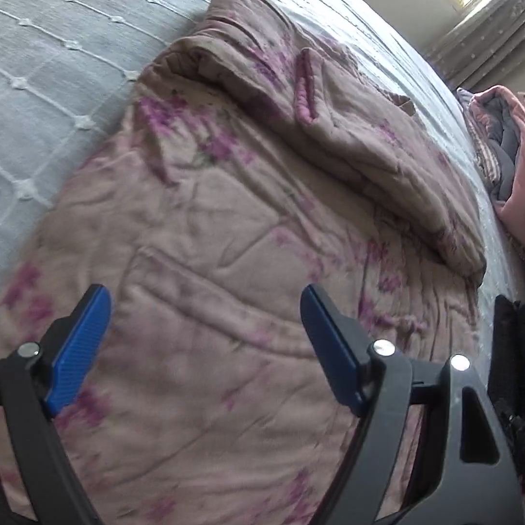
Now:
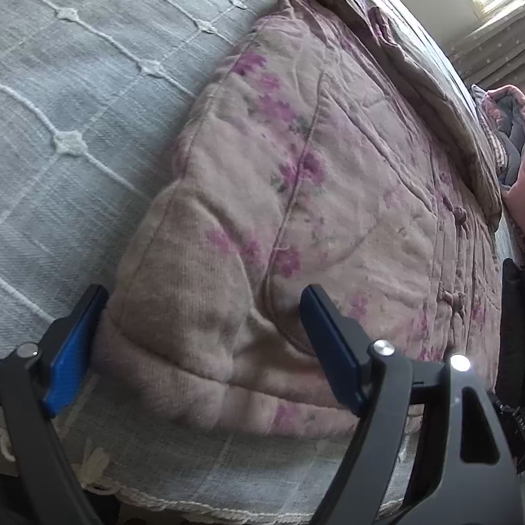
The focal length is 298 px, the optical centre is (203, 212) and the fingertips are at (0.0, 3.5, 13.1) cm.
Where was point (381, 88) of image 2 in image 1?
[273, 208]
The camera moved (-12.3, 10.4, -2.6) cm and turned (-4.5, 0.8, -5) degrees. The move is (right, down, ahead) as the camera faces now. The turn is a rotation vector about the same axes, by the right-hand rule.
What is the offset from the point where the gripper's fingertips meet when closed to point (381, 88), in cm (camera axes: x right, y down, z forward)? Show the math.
Same point in image 1: (273, 208)
Lens distortion: too large to triangulate
Estimated depth ≈ 23.7 cm
Right of the camera ≈ 17.5 cm
Down from the camera ≈ -12.2 cm
Offset = (right, down, depth) - fingertips = (17.5, -12.2, 23.7) - (0.0, 3.5, 13.1) = (17.5, -15.7, 10.6) cm
Between the fingers? no
